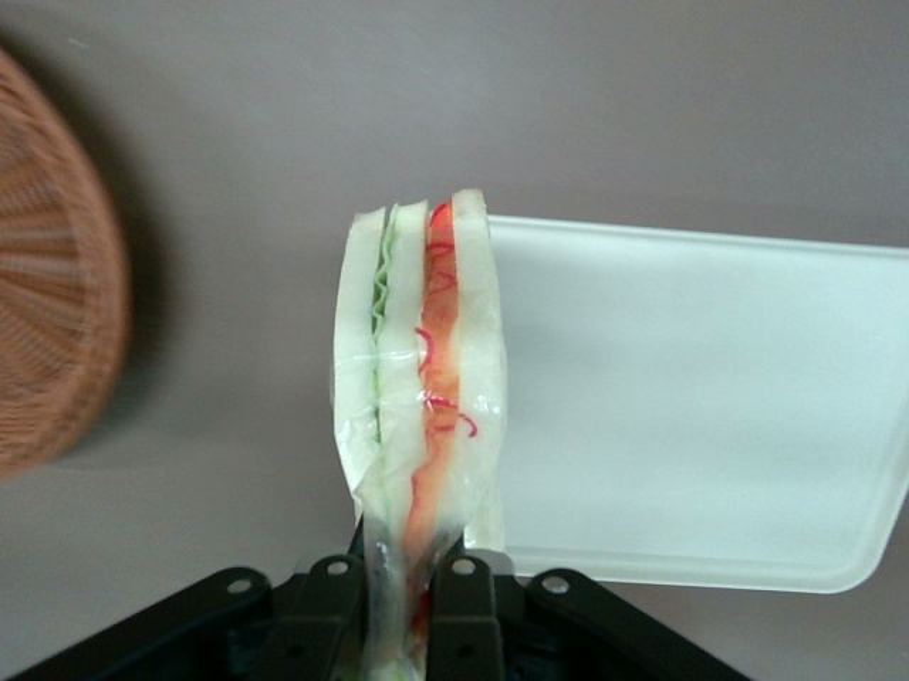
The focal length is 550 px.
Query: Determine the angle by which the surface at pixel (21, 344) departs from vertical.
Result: approximately 90 degrees
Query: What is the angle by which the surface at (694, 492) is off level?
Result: approximately 0 degrees
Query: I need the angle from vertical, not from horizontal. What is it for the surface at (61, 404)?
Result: approximately 32 degrees
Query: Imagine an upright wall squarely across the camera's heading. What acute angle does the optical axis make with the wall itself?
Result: approximately 18 degrees
